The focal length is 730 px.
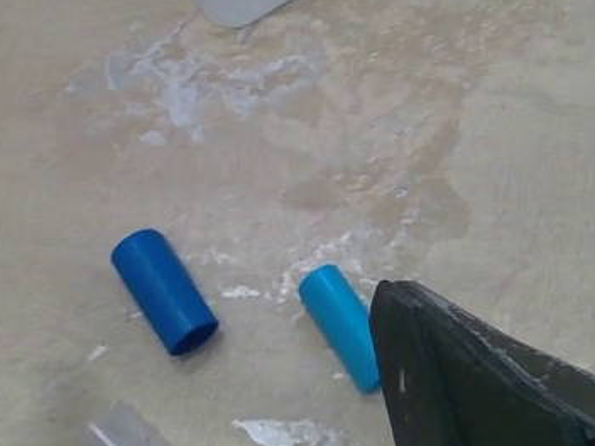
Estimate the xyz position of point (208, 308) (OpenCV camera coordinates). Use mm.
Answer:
(-23, 21, 183)

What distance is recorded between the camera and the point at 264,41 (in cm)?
22.3

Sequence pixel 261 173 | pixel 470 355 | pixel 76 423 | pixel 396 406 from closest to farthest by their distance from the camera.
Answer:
pixel 470 355
pixel 396 406
pixel 76 423
pixel 261 173

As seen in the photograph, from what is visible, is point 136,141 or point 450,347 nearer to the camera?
point 450,347

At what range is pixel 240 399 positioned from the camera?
0.182 metres

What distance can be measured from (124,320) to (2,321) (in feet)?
0.113

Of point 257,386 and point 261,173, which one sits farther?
point 261,173

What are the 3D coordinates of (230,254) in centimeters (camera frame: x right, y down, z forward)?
(-1.9, 0.8, 19.6)

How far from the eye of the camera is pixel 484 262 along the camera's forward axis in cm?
19.3

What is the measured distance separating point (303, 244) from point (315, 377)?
0.115 feet

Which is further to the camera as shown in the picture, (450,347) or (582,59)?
(582,59)

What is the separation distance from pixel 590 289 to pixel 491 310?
2.4cm

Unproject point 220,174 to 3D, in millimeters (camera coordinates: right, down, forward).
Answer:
(-22, -14, 206)

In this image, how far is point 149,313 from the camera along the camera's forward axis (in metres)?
0.180

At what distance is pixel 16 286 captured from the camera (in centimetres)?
19.6

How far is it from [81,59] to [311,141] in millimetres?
80

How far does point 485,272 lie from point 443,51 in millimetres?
68

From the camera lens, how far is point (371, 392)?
0.181 metres

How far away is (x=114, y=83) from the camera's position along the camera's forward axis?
220 mm

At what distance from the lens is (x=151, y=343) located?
18.8cm

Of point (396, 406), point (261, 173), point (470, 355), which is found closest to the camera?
point (470, 355)

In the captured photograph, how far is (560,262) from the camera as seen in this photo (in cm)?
19.2

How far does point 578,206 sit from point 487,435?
112 mm
